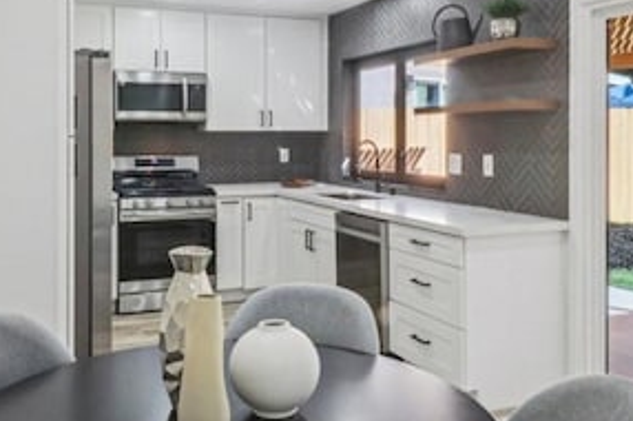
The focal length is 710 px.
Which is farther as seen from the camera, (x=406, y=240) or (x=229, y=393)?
(x=406, y=240)

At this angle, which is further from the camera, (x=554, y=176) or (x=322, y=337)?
(x=554, y=176)

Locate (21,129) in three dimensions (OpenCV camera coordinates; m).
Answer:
(-1.13, -0.31, 2.65)

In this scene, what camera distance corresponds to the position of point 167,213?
520 cm

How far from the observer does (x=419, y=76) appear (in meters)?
4.92

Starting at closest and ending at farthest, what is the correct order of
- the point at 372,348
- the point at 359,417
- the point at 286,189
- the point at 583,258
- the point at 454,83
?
the point at 359,417
the point at 372,348
the point at 583,258
the point at 454,83
the point at 286,189

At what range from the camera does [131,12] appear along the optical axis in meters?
5.39

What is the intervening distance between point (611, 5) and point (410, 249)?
60.1 inches

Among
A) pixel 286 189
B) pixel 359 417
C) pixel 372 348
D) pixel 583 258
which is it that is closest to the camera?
pixel 359 417

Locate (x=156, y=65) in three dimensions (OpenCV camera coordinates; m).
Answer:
(-1.27, -1.15, 5.49)

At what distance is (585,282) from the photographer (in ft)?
11.6

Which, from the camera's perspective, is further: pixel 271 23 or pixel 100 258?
pixel 271 23

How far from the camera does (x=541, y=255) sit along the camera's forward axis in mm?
3565

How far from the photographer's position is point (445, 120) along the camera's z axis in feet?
15.2

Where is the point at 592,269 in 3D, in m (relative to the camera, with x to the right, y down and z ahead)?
(1.33, 0.27, 3.52)

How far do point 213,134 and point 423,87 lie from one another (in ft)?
6.52

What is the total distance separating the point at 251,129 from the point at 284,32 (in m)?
0.88

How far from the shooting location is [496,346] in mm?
3483

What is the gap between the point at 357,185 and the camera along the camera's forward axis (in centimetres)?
573

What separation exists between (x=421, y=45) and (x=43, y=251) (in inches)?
121

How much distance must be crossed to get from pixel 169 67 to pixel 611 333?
3682 millimetres

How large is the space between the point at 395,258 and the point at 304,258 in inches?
53.9

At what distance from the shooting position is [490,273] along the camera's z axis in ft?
11.2
